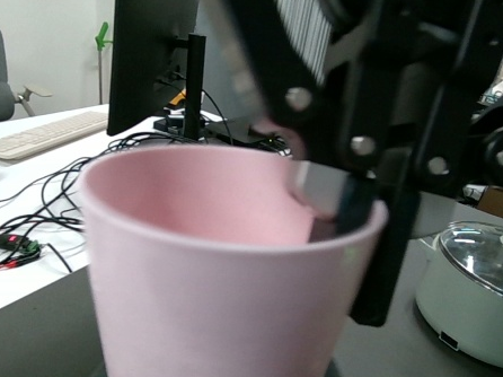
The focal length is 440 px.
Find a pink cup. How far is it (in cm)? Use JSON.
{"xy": [223, 310], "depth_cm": 8.8}
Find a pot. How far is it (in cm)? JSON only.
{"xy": [501, 296], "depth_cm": 60.3}
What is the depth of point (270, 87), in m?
0.104
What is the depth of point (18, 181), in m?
0.948
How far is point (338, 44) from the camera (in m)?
0.108
